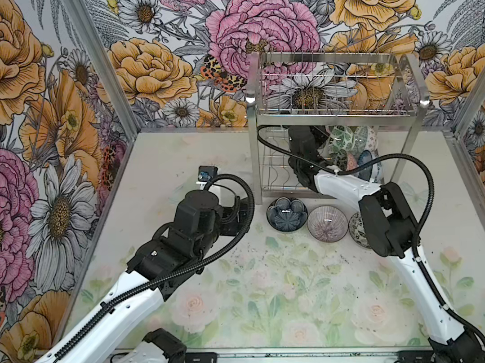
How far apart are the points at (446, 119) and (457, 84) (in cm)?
16.4
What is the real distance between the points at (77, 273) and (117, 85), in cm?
57.5
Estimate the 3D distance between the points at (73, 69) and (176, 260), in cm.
67.6
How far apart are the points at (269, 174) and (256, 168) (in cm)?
17.2
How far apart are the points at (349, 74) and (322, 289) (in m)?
0.660
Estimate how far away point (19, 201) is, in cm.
72.5
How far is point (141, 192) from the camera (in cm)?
105.7
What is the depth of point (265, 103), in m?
1.148
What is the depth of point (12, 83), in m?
0.703
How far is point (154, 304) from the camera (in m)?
0.504
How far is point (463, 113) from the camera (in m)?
1.208
